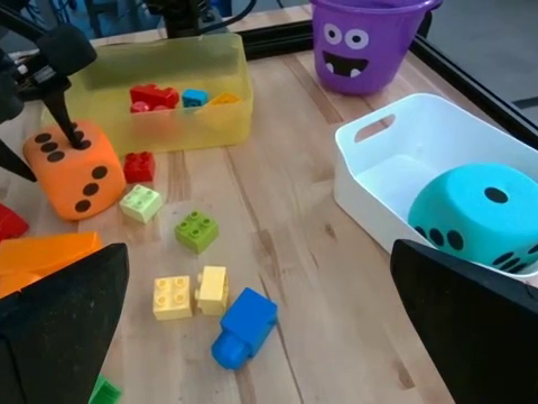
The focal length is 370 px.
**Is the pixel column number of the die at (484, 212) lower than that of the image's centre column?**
no

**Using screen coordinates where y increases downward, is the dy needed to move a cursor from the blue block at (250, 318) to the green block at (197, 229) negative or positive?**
negative

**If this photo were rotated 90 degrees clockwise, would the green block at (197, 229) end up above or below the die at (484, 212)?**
above

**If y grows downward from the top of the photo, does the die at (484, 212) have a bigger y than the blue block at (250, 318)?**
no

